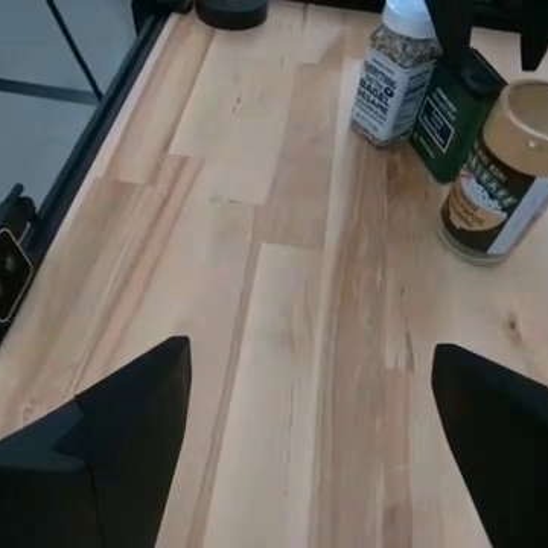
Q: Which side of the image centre is crowded by the dark label near 516,168, right or left?
A: right
Q: Looking through the back of a transparency of this image, is the white label near 391,89 on the right or left of the dark label near 516,168?
A: right
